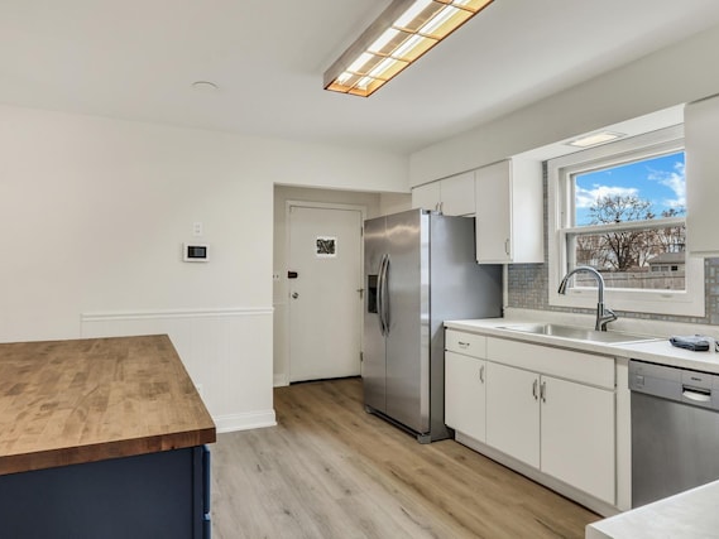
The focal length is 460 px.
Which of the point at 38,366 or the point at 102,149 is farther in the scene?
the point at 102,149

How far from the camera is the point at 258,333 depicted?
3.73 meters

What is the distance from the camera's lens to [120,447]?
3.27 feet

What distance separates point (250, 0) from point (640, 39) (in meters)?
1.77

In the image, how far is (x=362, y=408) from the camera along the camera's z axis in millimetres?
4079

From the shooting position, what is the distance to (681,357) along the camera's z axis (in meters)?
1.91

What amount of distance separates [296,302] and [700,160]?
366 cm

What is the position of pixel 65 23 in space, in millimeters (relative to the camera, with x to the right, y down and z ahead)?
(-1301, -1088, 2010)

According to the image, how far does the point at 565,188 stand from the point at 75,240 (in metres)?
3.44

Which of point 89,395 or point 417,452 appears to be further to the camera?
point 417,452

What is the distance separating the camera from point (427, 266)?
3.32 m

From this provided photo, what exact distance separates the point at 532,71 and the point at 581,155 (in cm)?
83

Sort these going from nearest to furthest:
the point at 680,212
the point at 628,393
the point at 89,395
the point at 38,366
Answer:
the point at 89,395 < the point at 38,366 < the point at 628,393 < the point at 680,212

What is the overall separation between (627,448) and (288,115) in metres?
2.78

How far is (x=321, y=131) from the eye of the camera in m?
3.61

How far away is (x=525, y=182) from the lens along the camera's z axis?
328 cm

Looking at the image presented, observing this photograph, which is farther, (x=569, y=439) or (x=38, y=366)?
(x=569, y=439)

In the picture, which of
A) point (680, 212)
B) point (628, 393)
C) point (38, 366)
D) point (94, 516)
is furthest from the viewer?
point (680, 212)

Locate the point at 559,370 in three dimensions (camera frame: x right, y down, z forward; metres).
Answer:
(1.06, 0.54, 2.46)

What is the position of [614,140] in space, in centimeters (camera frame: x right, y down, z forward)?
(153, -78, 280)

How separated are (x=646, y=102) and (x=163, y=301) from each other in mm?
3278

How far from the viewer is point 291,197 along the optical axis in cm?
487

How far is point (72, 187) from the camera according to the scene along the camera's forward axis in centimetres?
316
